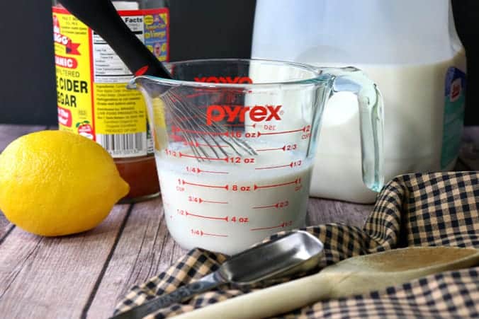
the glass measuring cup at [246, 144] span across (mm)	132
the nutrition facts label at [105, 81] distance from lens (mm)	677
